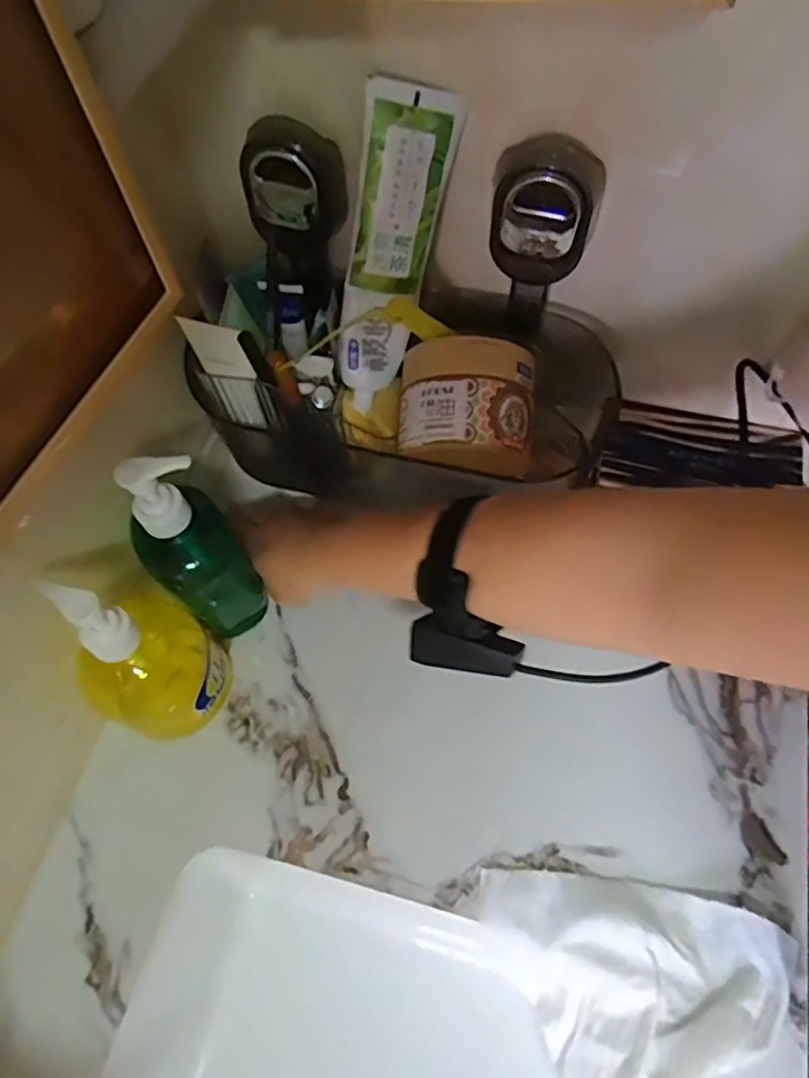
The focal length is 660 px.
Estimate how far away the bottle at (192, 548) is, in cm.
45.1
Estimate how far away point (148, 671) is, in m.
0.397
